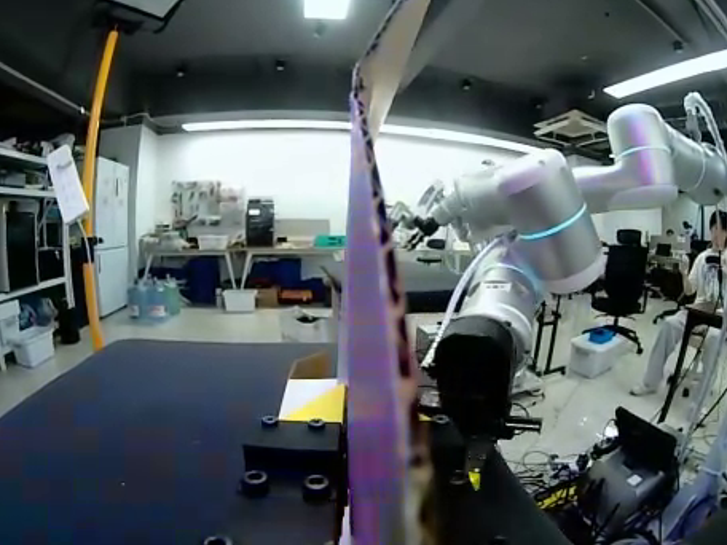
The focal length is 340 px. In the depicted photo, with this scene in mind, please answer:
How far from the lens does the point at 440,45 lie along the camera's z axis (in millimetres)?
2872

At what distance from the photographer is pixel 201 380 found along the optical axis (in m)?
0.50

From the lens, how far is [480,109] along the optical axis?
15.152ft

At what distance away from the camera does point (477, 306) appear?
14.52 inches

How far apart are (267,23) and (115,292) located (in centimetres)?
377.0

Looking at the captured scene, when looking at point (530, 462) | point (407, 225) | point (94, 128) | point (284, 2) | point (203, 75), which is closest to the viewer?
point (94, 128)

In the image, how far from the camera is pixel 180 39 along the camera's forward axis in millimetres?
2954

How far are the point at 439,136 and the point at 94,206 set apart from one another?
5.08 m

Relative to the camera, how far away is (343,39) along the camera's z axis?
3.40 meters

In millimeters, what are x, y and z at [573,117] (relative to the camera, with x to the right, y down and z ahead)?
(2940, -2144, 3668)

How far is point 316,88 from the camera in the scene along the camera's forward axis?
4.23 m

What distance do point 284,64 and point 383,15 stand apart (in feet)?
5.77

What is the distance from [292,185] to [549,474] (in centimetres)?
449.9

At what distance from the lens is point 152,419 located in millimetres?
356

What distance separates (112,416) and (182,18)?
4.10m

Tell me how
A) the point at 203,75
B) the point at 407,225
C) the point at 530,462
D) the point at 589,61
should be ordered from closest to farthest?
the point at 530,462, the point at 407,225, the point at 589,61, the point at 203,75

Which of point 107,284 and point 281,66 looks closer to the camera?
point 107,284

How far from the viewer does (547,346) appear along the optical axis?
8.399ft

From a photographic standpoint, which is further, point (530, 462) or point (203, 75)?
point (203, 75)

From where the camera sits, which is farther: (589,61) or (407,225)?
(589,61)

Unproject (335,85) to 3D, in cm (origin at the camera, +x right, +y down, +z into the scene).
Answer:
(-38.8, -267.1, 426.8)

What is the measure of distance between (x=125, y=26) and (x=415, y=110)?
440.2 centimetres

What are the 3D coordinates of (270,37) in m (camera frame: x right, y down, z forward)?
(-1.124, -2.862, 3.259)
